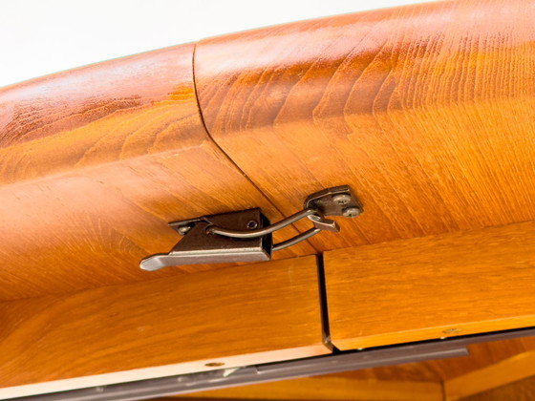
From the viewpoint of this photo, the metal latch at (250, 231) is 40 cm away.
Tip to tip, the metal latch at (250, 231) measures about 8 cm.
